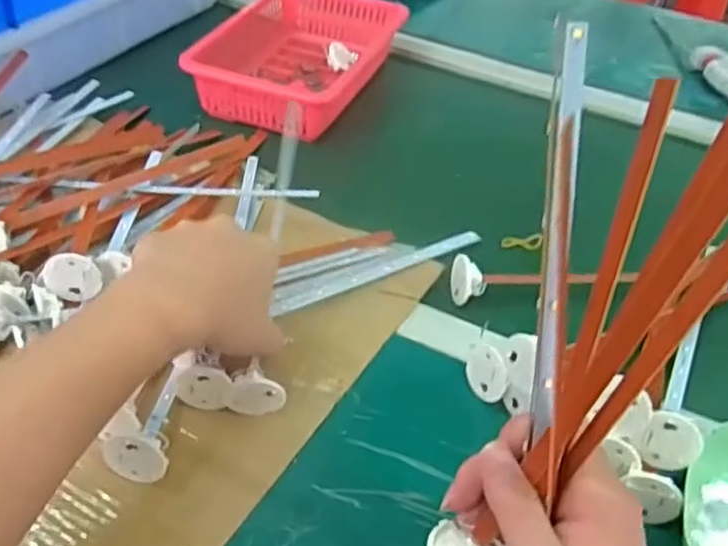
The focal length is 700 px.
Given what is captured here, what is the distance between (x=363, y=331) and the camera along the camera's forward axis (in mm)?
526

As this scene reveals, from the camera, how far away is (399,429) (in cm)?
46.0

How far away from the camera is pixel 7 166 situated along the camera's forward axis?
61.2 centimetres

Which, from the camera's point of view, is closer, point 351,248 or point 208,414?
point 208,414

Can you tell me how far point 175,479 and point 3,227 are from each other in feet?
0.746

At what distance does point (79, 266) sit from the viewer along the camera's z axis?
478 millimetres

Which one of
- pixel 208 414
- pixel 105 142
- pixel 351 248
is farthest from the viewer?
pixel 105 142

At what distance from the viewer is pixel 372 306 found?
543 millimetres

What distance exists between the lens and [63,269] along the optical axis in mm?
470

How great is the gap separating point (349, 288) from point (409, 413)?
11.9 cm

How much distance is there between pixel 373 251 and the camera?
0.590 m

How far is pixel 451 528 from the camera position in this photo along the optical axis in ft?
1.095

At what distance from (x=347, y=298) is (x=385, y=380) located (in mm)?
81

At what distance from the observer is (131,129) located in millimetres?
725

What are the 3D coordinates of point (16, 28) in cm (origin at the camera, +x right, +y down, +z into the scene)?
(-33.5, -23.1, 68.0)

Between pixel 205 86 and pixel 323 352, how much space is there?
36.5cm

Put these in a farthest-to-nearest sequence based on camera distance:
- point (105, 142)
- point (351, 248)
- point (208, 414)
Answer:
point (105, 142) → point (351, 248) → point (208, 414)

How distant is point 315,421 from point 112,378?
0.522 feet

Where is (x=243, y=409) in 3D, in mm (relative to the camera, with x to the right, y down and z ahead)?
(-81, 91, 455)

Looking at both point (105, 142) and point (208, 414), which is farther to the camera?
point (105, 142)

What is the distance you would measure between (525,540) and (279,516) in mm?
175

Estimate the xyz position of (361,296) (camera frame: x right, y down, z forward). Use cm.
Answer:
(-0.4, 2.0, 54.9)
